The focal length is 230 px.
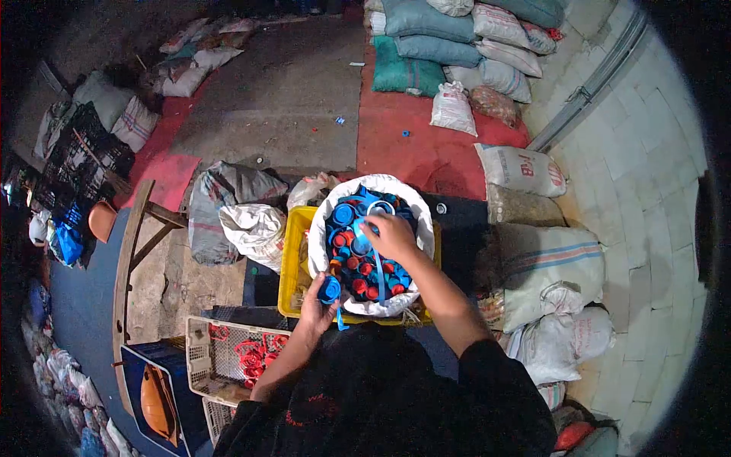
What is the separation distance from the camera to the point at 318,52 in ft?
6.919

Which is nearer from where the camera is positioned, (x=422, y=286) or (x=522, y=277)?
(x=422, y=286)

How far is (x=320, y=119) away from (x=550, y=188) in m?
1.957

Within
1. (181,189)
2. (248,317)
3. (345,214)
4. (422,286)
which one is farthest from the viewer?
(181,189)

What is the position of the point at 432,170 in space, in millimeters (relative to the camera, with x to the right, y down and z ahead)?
(547, -435, 1608)

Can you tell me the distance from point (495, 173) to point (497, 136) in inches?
27.00

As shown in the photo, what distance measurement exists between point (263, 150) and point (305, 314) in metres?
1.574

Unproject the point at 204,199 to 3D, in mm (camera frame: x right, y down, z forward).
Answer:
(-892, -179, 1143)

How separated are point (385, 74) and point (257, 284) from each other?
2.040 m

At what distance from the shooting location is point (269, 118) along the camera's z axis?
1797 millimetres

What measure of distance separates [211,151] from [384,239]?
186.9 centimetres

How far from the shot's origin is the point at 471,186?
1548mm

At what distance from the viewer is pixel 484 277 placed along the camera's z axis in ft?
3.937

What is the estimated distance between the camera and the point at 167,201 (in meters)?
1.423

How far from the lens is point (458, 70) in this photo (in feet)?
5.790

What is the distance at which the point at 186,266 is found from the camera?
1382 millimetres

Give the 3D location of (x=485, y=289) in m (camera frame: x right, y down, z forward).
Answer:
(0.748, 0.352, 1.192)

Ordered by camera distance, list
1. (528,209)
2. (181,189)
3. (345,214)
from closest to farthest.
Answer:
(345,214) → (528,209) → (181,189)

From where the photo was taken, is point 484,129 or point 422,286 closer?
point 422,286

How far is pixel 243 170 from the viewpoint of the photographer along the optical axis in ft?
4.342

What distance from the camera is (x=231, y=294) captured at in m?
1.341

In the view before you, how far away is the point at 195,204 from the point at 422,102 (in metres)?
1.967

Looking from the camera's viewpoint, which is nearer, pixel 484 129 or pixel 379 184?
pixel 379 184
